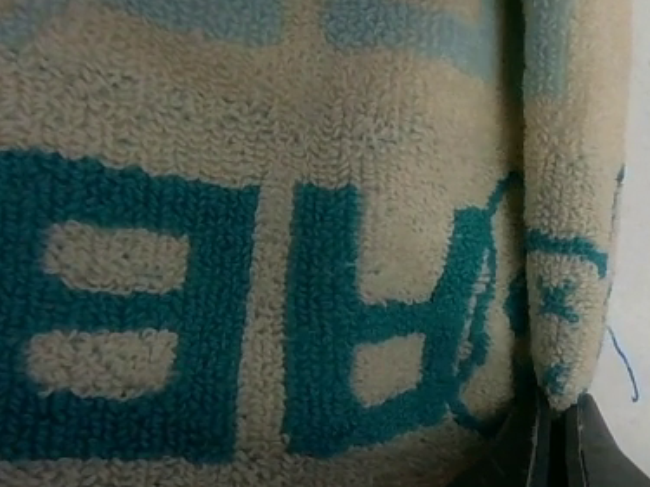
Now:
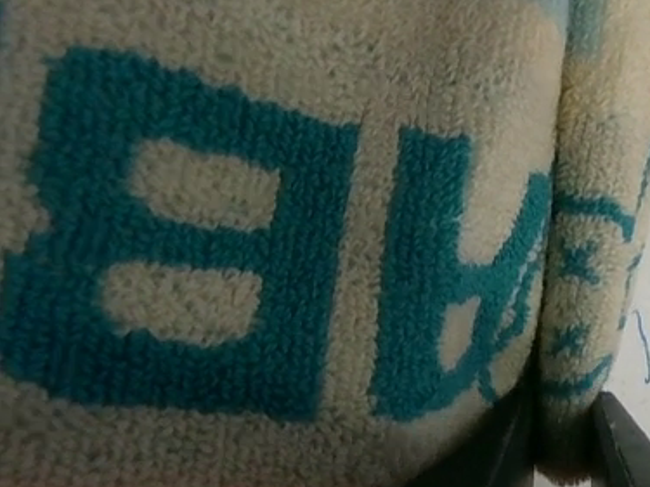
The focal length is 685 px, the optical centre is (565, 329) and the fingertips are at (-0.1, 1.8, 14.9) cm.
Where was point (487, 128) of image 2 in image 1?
[371, 175]
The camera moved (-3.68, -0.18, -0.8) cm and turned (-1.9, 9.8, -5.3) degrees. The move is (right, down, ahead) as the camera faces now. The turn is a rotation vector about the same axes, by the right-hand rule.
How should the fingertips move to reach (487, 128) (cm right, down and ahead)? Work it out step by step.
Match in image 1: (371, 175)
Lens distortion: small
Without the rotation = (371, 175) rotated by (1.9, -9.8, 5.3) degrees = (252, 116)
Parallax in x = 252 − 487 = -235 px
Pixels from centre = 252 − 565 = -313 px
Depth = (focal length × move right − pixels from centre × move ahead) / parallax = (685 × (-3.68) − (-313) × (-0.8)) / (-235) = (-2520.8 − 250.4) / (-235) = -2771.2 / (-235) = 11.8 cm
Right of the camera = (x − centre x) × depth / focal length = (487 − 565) × 11.8 / 685 = -1.3 cm
Down from the camera = (y − centre y) × depth / focal length = (128 − 329) × 11.8 / 685 = -3.5 cm
From the fingertips = (right, down, depth) − fingertips = (-1.3, -3.5, 11.8) − (-0.1, 1.8, 14.9) = (-1.2, -5.3, -3.1) cm
Between the fingers? no
